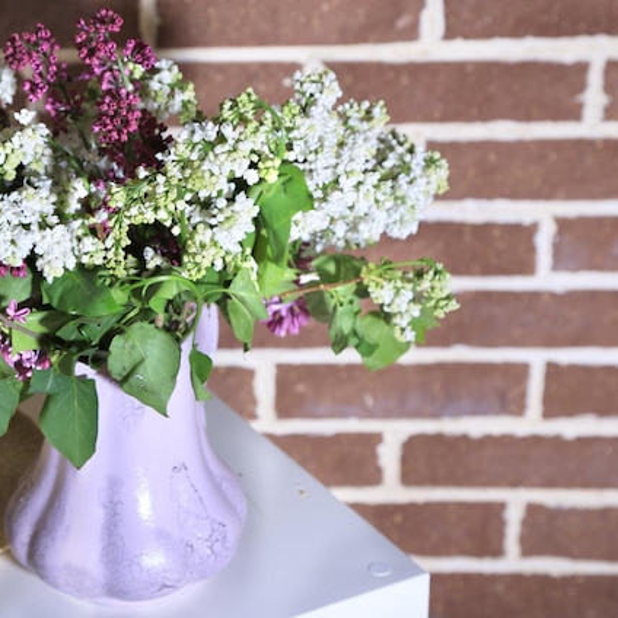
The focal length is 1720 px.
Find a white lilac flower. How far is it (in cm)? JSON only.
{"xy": [356, 169], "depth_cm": 118.5}
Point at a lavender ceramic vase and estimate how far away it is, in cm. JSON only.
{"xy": [131, 502], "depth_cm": 129.3}
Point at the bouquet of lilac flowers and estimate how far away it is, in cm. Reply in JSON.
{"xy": [91, 226], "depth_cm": 117.1}
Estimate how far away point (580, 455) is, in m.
1.856
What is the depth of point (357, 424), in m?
1.850
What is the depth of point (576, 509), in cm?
189.1
